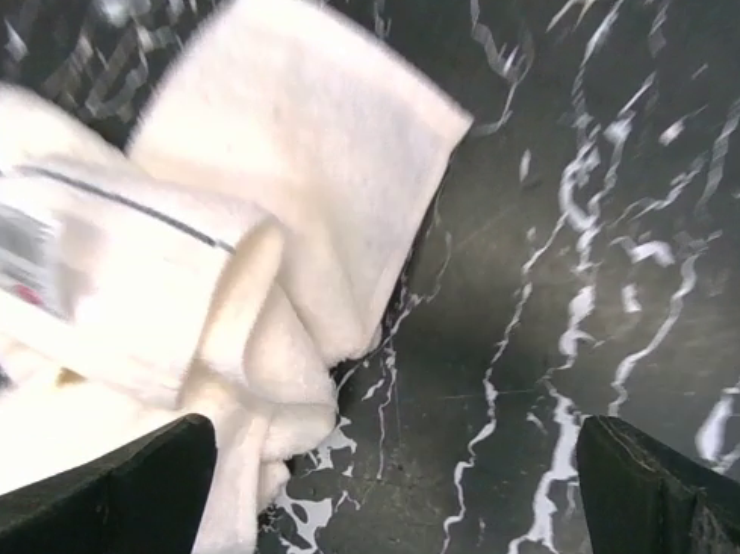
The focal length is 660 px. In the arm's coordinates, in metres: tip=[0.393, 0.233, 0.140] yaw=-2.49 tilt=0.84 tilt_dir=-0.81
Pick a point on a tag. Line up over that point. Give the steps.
Tag: pixel (17, 239)
Spot straight below the gripper: (441, 381)
Offset right in the image ≈ -0.119 m
Offset up in the image ≈ 0.049 m
Image right, in the arm's axes = (cos(yaw), sin(yaw)) = (cos(-2.49), sin(-2.49)) = (-0.795, -0.606)
Image up, in the arm's axes = (-sin(yaw), cos(yaw)) = (0.606, -0.795)
Move = offset right × image right + offset up × image up = -0.119 × (-0.795, -0.606) + 0.049 × (0.606, -0.795) = (0.124, 0.033) m
New position = tip + move = (0.393, 0.233) + (0.124, 0.033) = (0.517, 0.266) m
Length of the move = √(0.124² + 0.033²) = 0.128 m
Lined up before moving (within 0.02 m)? 0.128 ≥ 0.02, so no
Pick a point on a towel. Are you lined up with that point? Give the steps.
Towel: pixel (227, 236)
Spot straight below the gripper: (441, 381)
Offset right in the image ≈ -0.066 m
Offset up in the image ≈ 0.053 m
Image right, in the arm's axes = (cos(yaw), sin(yaw)) = (cos(-2.49), sin(-2.49)) = (-0.795, -0.606)
Image up, in the arm's axes = (-sin(yaw), cos(yaw)) = (0.606, -0.795)
Move = offset right × image right + offset up × image up = -0.066 × (-0.795, -0.606) + 0.053 × (0.606, -0.795) = (0.085, -0.002) m
New position = tip + move = (0.393, 0.233) + (0.085, -0.002) = (0.478, 0.231) m
Length of the move = √(0.085² + (-0.002)²) = 0.085 m
Lined up (within 0.02 m)? 0.085 ≥ 0.02, so no
